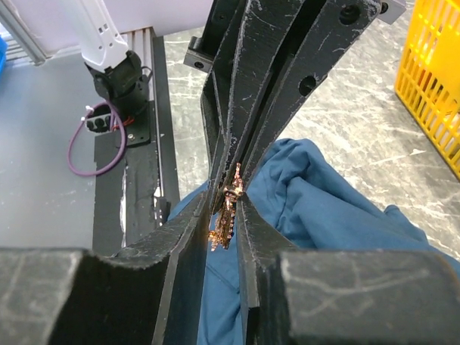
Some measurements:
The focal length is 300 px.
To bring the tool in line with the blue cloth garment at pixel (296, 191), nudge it right.
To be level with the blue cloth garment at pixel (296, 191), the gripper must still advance 17cm.
